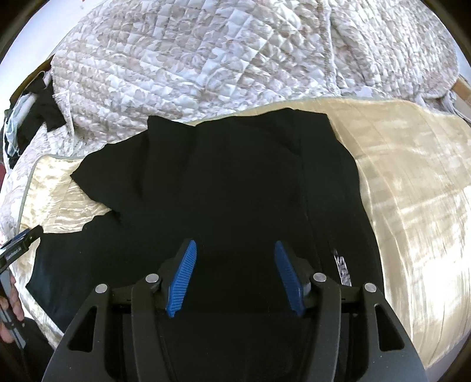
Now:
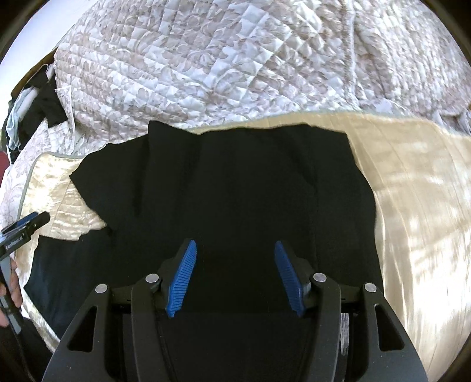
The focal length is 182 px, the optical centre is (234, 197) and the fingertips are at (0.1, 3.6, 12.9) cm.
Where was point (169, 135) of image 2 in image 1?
[167, 129]
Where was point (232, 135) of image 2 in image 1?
[224, 123]
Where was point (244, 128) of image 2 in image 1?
[235, 117]
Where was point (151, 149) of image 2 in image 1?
[150, 142]
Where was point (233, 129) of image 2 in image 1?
[225, 118]
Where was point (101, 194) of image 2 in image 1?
[102, 190]
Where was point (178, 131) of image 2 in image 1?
[175, 124]
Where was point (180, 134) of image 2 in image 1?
[176, 127]
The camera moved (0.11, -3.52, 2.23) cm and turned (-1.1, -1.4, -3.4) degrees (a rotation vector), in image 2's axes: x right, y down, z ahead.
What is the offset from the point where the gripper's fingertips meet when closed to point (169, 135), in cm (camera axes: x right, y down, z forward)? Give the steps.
Match in image 1: (167, 129)
Lens distortion: too large to triangulate
Depth ≈ 26.4 cm
Right of the camera ≈ -10.3 cm
Down from the camera ≈ -9.9 cm
Offset = (right, down, depth) - fingertips = (-10.3, -9.9, 26.4) - (0.1, 3.6, 12.9) = (-10.4, -13.5, 13.5) cm
Is that point where the fingertips would close? no
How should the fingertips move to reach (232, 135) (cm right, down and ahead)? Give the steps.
Match in image 1: (224, 123)
Lens distortion: too large to triangulate
Depth ≈ 24.0 cm
Right of the camera ≈ -0.2 cm
Down from the camera ≈ -8.7 cm
Offset = (right, down, depth) - fingertips = (-0.2, -8.7, 24.0) - (0.1, 3.6, 12.9) = (-0.3, -12.3, 11.1) cm
Is that point where the fingertips would close? no
